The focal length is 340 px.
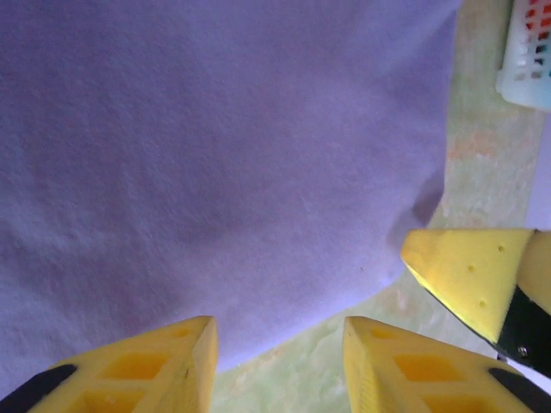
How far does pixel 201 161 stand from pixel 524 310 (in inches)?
6.28

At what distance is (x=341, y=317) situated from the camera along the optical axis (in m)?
0.23

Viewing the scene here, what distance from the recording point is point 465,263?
16.0 cm

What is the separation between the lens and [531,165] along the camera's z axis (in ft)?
1.50

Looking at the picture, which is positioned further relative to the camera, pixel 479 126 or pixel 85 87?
pixel 479 126

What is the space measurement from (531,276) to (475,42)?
0.725 ft

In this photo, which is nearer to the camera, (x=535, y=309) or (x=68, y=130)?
(x=68, y=130)

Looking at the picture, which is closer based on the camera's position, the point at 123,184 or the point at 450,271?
the point at 123,184

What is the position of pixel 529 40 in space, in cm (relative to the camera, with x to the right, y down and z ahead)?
(22.5, -14.7, 29.7)

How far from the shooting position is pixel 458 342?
39.5cm

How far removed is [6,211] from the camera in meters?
0.09

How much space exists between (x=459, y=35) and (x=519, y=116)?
0.617 ft

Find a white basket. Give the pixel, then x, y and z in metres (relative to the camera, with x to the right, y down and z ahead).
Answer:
(527, 60), at (0.223, -0.129, 0.297)

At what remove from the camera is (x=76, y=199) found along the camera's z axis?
0.10 meters

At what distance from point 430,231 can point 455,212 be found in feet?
0.61

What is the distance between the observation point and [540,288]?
15.3cm

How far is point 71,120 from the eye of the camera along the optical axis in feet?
0.32

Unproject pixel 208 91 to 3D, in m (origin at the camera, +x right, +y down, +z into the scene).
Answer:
(-0.023, -0.040, 0.118)
